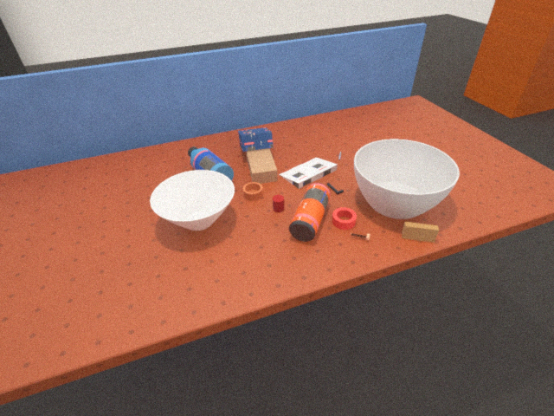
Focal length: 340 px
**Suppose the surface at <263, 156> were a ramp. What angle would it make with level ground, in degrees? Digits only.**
0

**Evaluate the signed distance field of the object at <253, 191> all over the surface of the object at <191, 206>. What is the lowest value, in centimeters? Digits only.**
6

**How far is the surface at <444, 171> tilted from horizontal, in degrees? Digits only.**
74

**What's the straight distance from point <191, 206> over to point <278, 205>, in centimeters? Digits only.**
19

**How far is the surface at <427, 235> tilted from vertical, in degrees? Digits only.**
0

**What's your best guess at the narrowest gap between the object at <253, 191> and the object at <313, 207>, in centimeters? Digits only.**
10

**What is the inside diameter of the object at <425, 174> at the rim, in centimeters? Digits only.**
20

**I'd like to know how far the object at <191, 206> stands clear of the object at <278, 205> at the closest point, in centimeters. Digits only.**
9

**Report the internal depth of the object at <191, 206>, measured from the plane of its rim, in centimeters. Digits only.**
7

